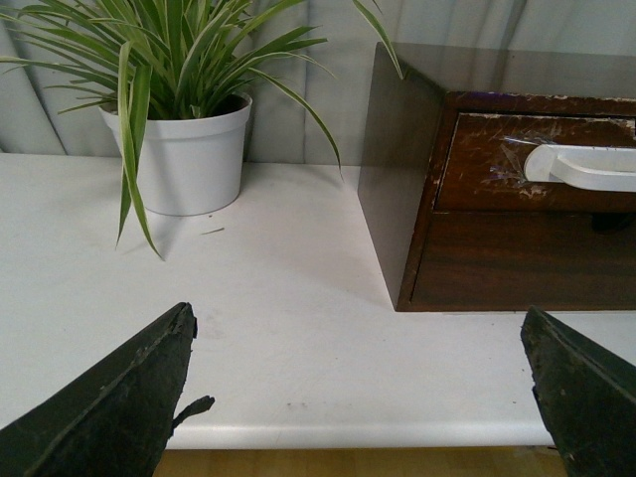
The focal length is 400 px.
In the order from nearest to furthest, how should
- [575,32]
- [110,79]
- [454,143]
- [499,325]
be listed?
1. [454,143]
2. [499,325]
3. [110,79]
4. [575,32]

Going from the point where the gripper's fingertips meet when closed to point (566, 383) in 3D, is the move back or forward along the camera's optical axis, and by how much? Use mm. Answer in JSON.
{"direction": "back", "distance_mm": 18}

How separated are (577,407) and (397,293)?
0.292 m

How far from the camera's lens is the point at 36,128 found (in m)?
0.618

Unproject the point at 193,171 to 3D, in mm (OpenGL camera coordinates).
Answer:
(-149, 87, -475)

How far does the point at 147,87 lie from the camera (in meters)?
0.394

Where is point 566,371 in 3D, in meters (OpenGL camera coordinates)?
(0.053, -0.027, -0.083)

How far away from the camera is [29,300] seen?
367 millimetres

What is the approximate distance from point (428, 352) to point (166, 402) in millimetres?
291

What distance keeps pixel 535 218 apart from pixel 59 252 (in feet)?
1.556

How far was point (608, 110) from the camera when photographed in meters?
0.282

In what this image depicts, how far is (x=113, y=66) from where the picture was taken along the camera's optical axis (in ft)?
1.336

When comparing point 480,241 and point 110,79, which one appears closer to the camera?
point 480,241

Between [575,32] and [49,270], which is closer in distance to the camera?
[49,270]

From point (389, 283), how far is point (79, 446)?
361 millimetres

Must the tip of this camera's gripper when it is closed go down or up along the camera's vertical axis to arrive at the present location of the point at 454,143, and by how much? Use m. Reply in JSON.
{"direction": "up", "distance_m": 0.094}

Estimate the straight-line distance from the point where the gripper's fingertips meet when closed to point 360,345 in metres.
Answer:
0.253

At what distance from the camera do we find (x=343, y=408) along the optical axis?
29.2 cm

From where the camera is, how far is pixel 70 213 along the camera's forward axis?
1.636ft

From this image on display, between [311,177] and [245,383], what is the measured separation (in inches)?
15.58

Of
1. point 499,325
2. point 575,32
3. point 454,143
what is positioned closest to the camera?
point 454,143

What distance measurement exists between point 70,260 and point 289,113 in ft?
1.193

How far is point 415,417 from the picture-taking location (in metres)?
0.290

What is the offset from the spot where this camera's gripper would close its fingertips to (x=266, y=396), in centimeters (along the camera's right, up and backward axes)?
(-4.7, -9.3, -19.5)

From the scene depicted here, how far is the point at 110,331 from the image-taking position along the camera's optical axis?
0.342 m

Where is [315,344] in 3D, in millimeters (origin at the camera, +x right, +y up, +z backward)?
(-2, -86, -343)

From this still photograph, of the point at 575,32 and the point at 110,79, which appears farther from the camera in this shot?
the point at 575,32
